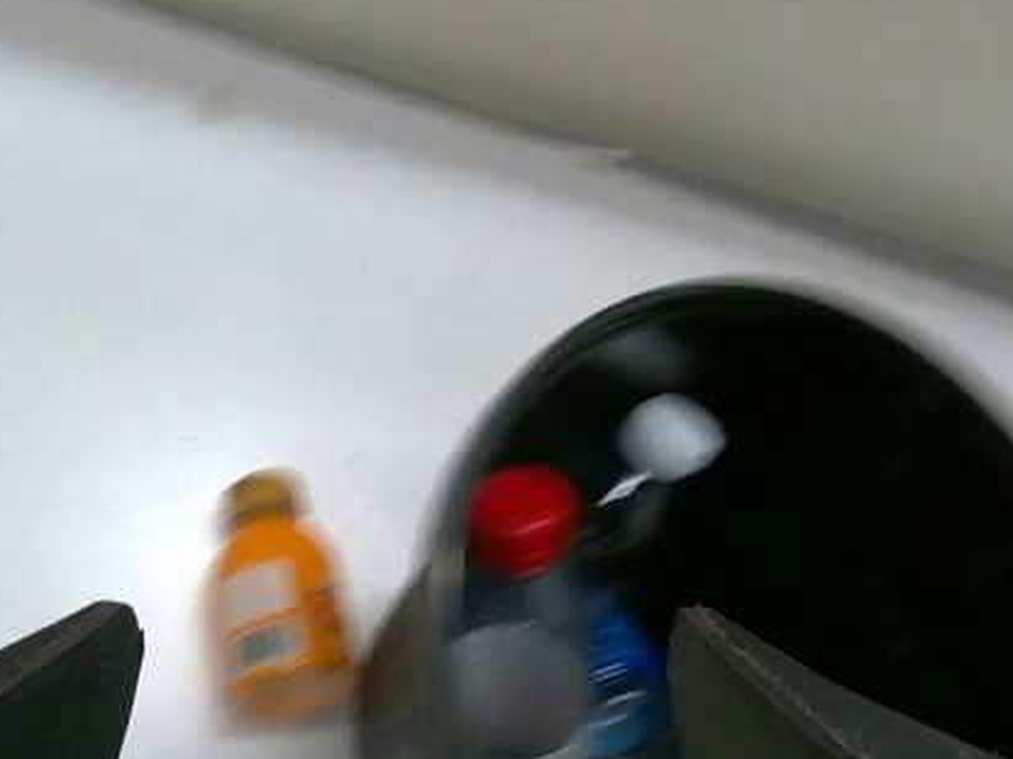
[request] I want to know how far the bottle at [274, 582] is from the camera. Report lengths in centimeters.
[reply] Roughly 44.8 centimeters
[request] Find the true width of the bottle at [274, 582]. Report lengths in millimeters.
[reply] Roughly 57 millimeters
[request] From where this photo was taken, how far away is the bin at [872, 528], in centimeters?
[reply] Roughly 37.7 centimeters
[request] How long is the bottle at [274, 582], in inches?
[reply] Roughly 4.8 inches
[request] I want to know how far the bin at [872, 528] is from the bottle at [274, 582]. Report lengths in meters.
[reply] Roughly 0.259 meters
